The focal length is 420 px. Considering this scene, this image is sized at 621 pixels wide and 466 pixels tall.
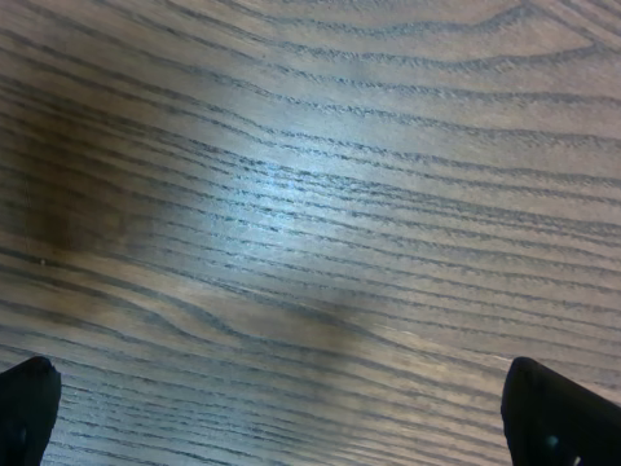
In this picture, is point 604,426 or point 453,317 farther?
point 453,317

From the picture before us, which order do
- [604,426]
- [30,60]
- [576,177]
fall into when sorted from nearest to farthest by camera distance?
[604,426] → [30,60] → [576,177]

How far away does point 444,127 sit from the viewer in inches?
5.80

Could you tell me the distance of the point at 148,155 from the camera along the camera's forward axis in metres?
0.120

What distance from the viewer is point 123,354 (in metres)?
0.124

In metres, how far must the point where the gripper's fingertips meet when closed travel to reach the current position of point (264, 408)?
0.052

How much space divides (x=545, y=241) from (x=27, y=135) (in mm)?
178

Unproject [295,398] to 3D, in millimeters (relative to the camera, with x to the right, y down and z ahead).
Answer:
(-5, 56, 143)

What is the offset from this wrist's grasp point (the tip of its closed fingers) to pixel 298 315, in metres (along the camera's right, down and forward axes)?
(0.005, -0.007, 0.045)

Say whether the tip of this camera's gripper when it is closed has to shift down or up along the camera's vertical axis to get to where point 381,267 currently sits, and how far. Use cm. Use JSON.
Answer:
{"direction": "up", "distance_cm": 2.2}

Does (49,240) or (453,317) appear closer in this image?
(49,240)

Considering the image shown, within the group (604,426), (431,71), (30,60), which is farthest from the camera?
(431,71)

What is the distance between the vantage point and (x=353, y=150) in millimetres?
139

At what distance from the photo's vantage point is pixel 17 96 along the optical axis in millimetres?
108

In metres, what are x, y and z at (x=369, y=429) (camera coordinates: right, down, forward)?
(0.021, 0.070, 0.152)

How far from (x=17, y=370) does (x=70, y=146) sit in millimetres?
64

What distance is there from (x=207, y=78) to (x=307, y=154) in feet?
0.125

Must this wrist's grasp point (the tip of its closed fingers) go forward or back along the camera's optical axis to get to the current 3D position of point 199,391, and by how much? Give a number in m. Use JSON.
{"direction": "forward", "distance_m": 0.038}

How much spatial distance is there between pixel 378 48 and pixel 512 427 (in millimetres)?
112

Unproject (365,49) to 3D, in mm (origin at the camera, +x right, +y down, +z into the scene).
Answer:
(17, -59, 136)

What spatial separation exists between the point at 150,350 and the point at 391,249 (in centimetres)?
8.5

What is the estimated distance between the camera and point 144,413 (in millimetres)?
128

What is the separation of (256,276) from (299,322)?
22 mm

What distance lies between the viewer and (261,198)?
0.432 ft

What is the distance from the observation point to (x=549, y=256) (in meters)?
0.166

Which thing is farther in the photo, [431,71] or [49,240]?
[431,71]

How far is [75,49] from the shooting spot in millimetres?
111
